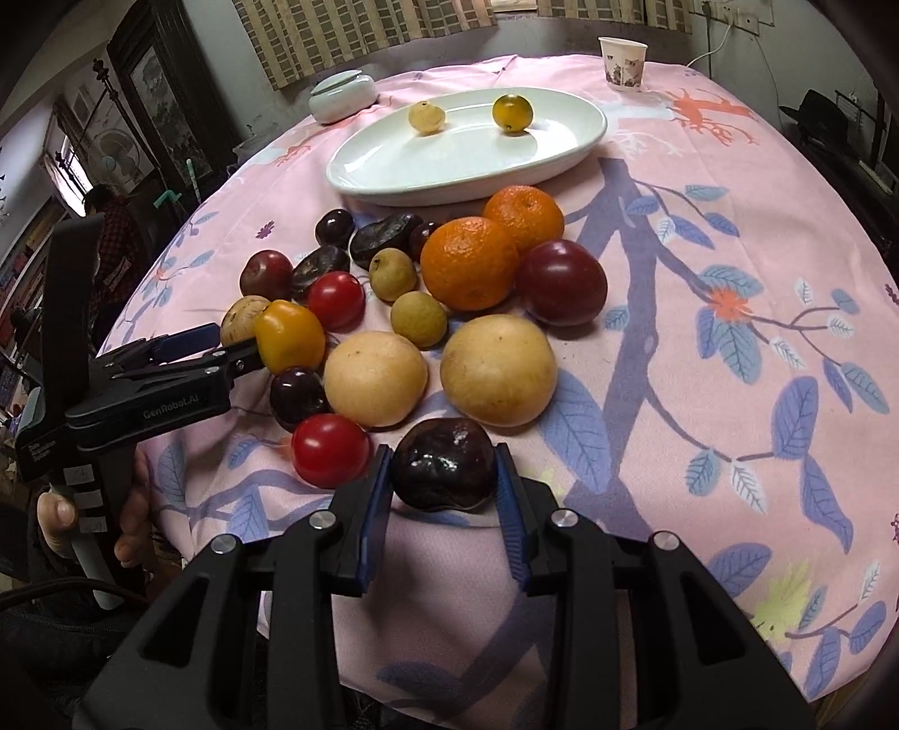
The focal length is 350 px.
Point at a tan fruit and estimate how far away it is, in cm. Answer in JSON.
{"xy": [498, 366], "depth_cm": 11.9}
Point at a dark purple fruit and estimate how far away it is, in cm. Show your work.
Location: (441, 465)
Endpoints: (390, 466), (495, 463)
Apparent size = sqrt((495 - 390)^2 + (466 - 463)^2) = 105 px
Real size ≈ 3.3 cm
Depth = focal length * real size / apparent size = 350 * 3.3 / 105 = 11.0 cm
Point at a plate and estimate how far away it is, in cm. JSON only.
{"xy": [388, 163], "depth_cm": 29.4}
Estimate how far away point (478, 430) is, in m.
0.111
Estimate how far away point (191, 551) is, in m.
0.120
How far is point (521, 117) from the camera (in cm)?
25.0
